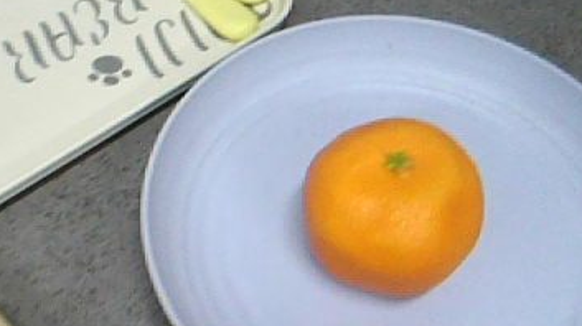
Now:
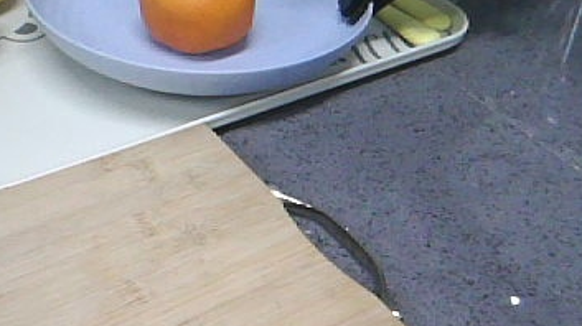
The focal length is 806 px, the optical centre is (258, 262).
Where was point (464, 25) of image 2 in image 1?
[287, 1]
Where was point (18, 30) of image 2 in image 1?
out of view
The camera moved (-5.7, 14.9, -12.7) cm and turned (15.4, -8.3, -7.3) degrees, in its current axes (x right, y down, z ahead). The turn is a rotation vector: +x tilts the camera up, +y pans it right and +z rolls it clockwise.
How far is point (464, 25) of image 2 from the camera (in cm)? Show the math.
In image 1: (287, 1)
Lens distortion: small
Corrected for the turn = (287, 1) rotated by (-15.4, 8.3, 7.3) degrees = (420, 236)
Disparity in y = 236 - 25 = 211 px
Pixels from centre = 236 - 262 = -26 px
Depth = (focal length * move down - pixels from centre * move ahead) / disparity = (806 * 14.9 - (-26) * (-12.7)) / 211 = (12009.4 - 330.2) / 211 = 11679.2 / 211 = 55.4 cm
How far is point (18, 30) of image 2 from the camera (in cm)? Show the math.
In image 1: out of view, so can't triangulate
Estimated depth ≈ 55.8 cm
